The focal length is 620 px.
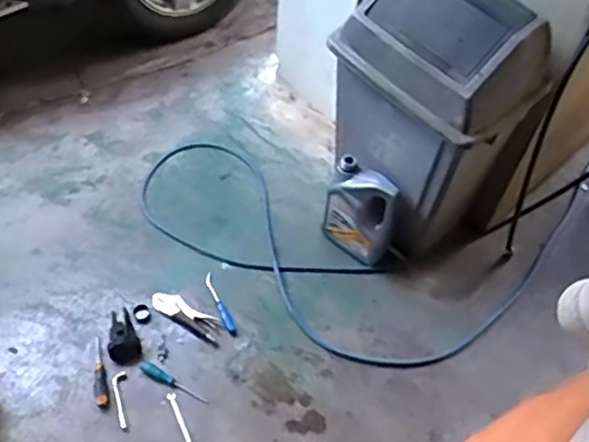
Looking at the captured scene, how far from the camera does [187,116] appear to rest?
2.150 metres

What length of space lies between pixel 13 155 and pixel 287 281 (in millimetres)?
1024

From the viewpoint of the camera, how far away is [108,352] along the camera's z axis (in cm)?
154.4

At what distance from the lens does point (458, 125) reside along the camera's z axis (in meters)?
1.266

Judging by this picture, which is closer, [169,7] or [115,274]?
[115,274]

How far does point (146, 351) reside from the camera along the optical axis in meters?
1.557

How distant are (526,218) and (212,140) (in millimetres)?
999

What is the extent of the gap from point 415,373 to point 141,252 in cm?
81.5

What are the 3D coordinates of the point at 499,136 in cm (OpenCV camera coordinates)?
(43.5, -17.9, 132.8)

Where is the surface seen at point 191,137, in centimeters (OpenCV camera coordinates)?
(-34.4, -28.0, 206.9)

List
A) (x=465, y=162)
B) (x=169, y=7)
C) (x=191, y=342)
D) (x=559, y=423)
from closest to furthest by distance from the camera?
(x=559, y=423), (x=465, y=162), (x=191, y=342), (x=169, y=7)

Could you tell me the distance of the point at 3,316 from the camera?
5.221 ft

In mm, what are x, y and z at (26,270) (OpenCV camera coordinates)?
(-734, 136, 1679)

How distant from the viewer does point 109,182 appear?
1.920 m

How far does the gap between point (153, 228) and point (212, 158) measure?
334 millimetres

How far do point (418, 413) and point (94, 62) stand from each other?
63.52 inches

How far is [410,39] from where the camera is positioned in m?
1.285

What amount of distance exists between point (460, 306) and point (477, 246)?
0.181 meters

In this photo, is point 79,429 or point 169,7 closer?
point 79,429

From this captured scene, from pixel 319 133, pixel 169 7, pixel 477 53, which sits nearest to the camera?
pixel 477 53

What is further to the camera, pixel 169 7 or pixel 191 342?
pixel 169 7

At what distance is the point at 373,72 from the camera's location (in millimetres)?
1346

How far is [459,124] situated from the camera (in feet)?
4.136
